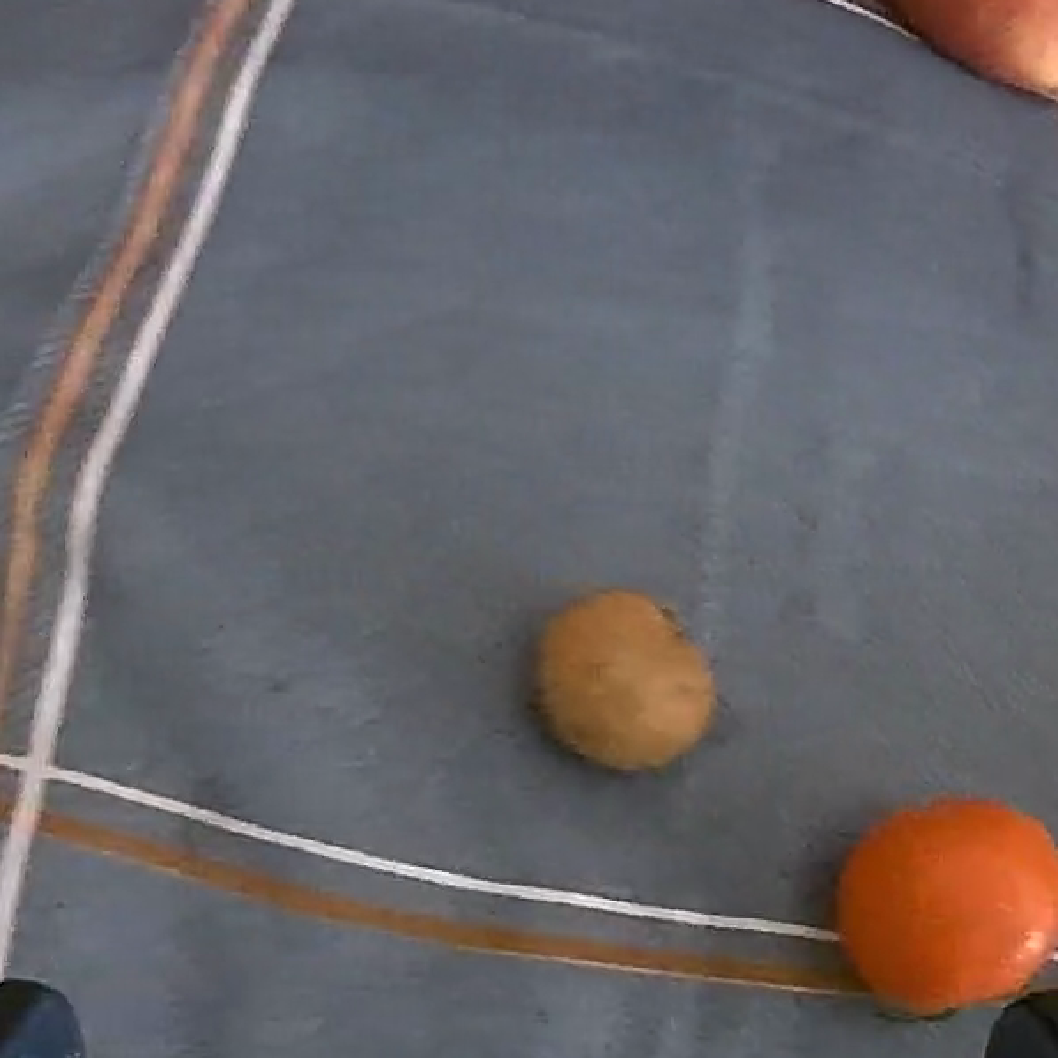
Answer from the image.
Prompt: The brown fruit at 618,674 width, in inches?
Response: 1.0 in.

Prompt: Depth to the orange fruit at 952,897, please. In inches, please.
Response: 5.8 in.

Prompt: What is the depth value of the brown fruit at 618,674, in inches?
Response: 6.0 in.

